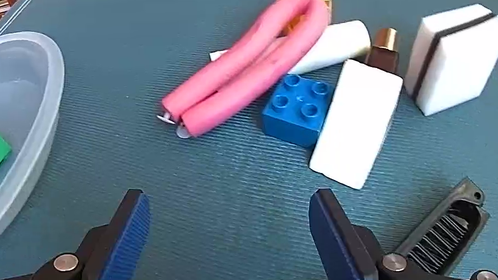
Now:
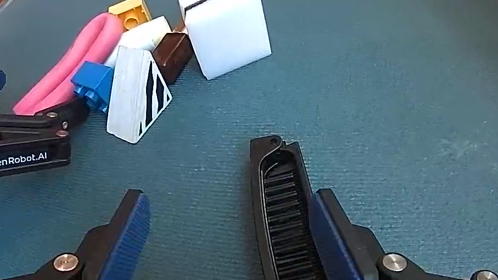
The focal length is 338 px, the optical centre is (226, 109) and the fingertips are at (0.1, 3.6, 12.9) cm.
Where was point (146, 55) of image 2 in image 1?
[391, 76]
